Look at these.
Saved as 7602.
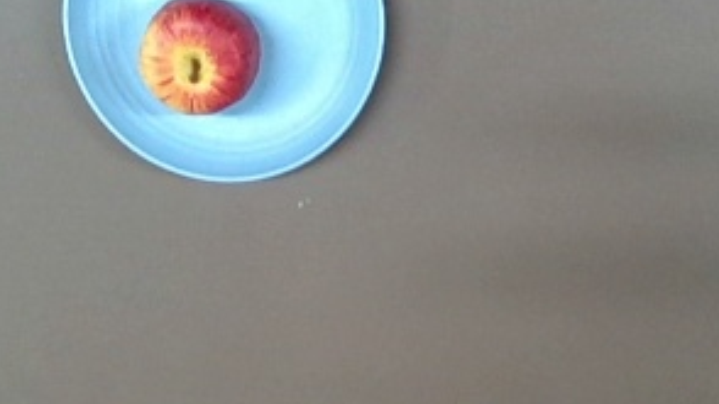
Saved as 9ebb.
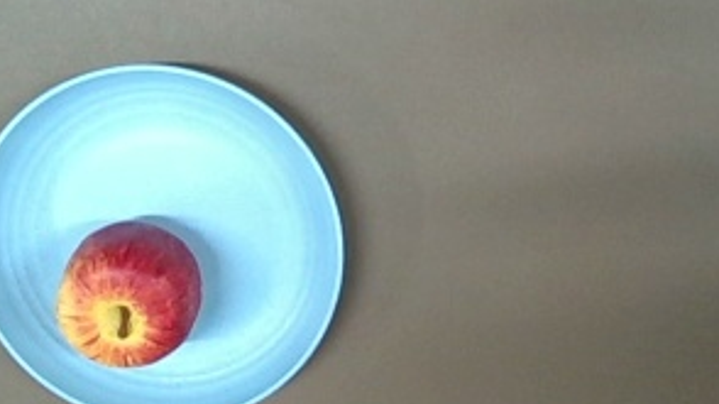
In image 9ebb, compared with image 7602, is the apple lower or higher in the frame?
Lower.

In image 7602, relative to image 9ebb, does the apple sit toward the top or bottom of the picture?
Top.

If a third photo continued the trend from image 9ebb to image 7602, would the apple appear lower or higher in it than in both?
Higher.

